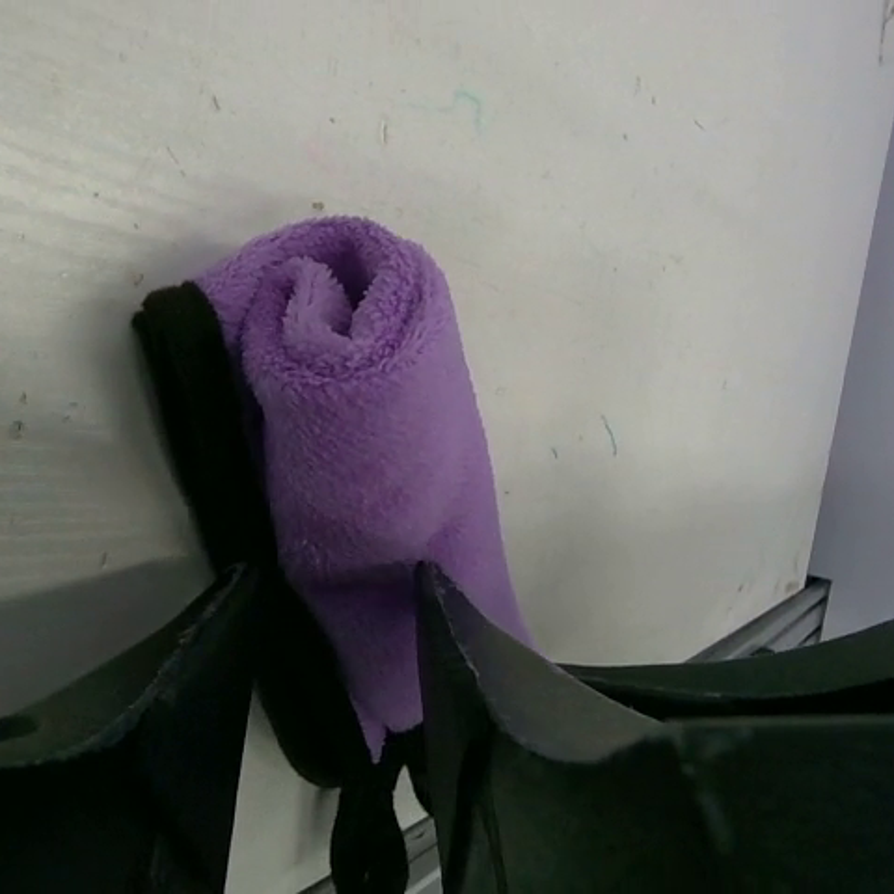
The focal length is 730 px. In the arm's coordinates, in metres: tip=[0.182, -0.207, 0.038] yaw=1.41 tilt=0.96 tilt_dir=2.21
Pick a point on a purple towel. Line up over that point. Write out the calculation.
Purple towel: pixel (336, 311)
Where the gripper would land: (339, 572)
Offset right in the picture: about -0.004 m
Offset up in the picture: about 0.052 m
Picture right, in the arm's axes = (cos(yaw), sin(yaw)) = (cos(1.41), sin(1.41)) = (0.160, 0.987)
Picture up, in the arm's axes = (-sin(yaw), cos(yaw)) = (-0.987, 0.160)
Move = offset right * picture right + offset up * picture up = -0.004 * (0.160, 0.987) + 0.052 * (-0.987, 0.160) = (-0.052, 0.004) m
Target = tip + move = (0.182, -0.207) + (-0.052, 0.004) = (0.130, -0.203) m
Length of the move = sqrt((-0.052)^2 + 0.004^2) = 0.052 m
Lined up before the move (within 0.02 m)? 0.052 >= 0.02, so no
